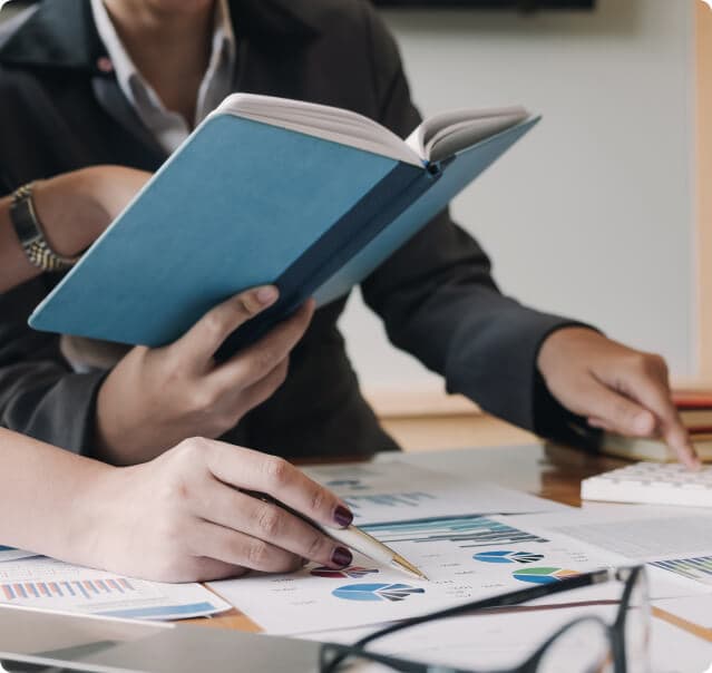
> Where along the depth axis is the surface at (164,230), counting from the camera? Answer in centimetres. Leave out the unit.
90.1
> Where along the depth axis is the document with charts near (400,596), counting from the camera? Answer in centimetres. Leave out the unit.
78.8
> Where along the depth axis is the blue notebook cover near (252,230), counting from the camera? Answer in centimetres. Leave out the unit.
93.1
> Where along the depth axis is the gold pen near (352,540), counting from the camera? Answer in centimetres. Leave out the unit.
81.9
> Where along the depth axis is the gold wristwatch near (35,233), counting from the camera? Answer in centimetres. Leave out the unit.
106.1
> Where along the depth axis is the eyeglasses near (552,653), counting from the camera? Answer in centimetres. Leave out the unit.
61.7
